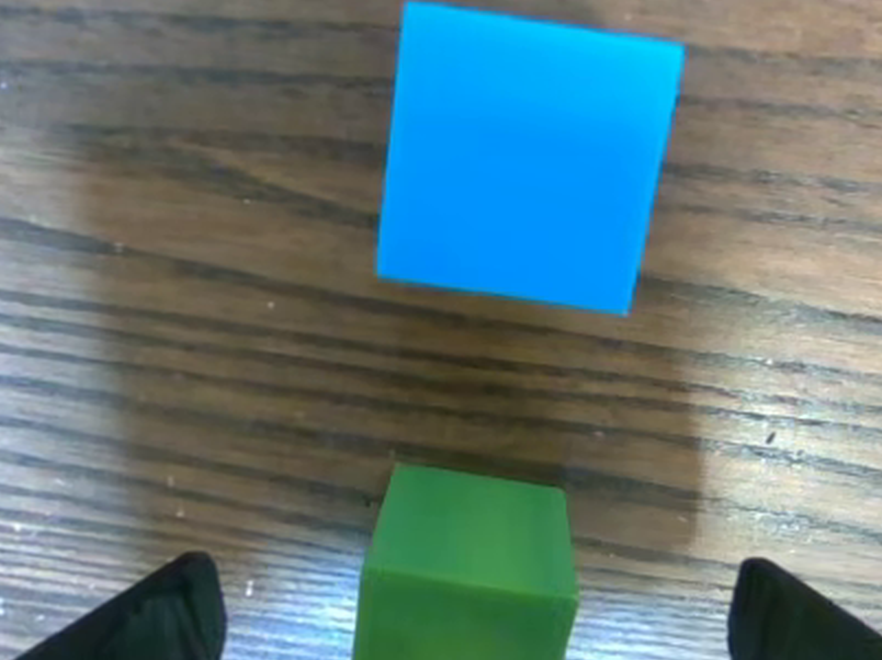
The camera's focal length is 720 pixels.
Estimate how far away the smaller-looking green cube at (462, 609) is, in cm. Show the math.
Actual size ≈ 2.5 cm
Edges: (357, 596), (573, 623)
Apparent size = √((573 − 357)² + (623 − 596)²) = 218 px
Depth = focal length × actual size ÷ apparent size = 720 × 2.5 ÷ 218 = 8.3 cm
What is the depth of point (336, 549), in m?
0.112
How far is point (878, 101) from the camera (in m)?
0.090
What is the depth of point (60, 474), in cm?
10.9
